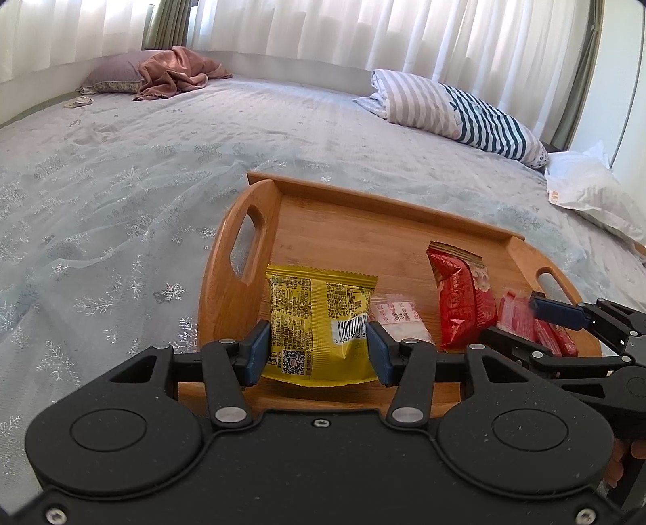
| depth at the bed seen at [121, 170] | 30.2 centimetres |
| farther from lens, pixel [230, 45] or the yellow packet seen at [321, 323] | Pixel [230, 45] |
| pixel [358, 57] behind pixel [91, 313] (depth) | 113.0 centimetres |
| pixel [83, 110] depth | 56.1 centimetres |
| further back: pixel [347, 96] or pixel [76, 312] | Pixel [347, 96] |
